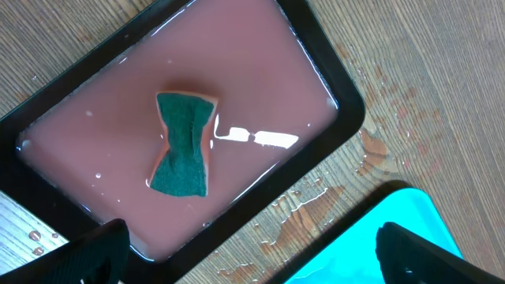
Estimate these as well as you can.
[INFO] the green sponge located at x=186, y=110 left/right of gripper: left
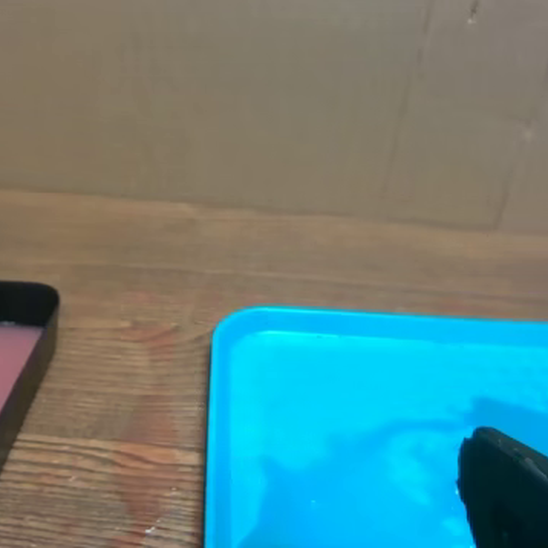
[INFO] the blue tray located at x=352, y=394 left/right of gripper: right
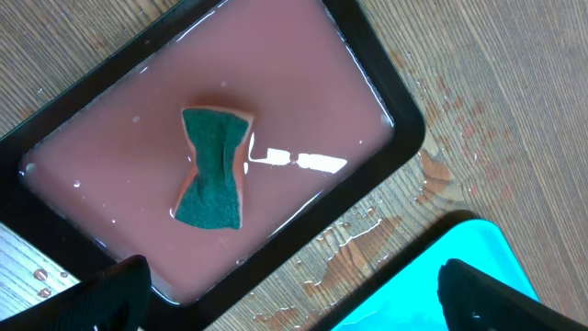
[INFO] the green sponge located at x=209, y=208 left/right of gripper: left
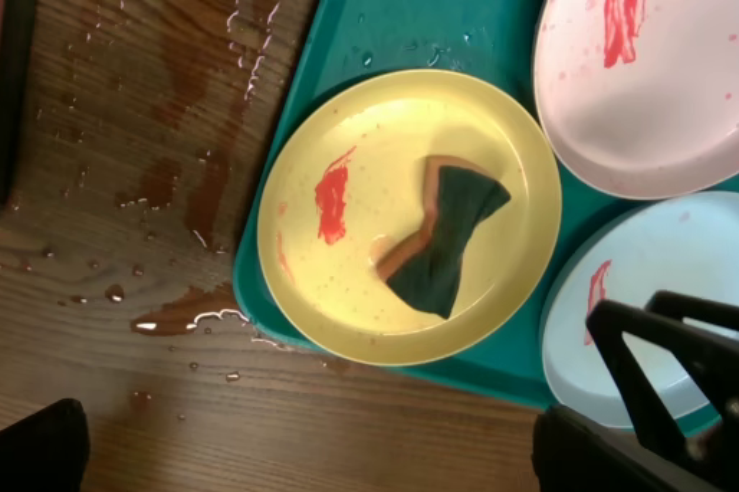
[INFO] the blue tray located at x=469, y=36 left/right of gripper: right
